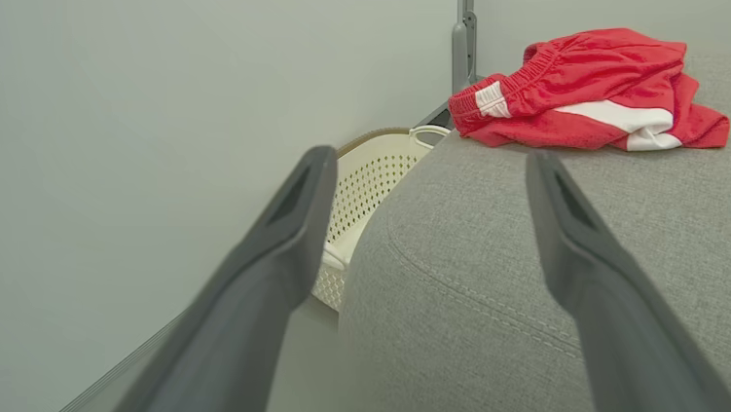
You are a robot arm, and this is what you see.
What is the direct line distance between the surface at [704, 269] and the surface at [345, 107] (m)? 0.595m
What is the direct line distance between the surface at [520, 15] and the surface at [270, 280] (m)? 1.081m
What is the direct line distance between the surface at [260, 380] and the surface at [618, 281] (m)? 0.057m
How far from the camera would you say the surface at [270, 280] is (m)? 0.078m
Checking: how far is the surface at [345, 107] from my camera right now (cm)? 77.2cm
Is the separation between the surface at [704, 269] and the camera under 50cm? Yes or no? Yes
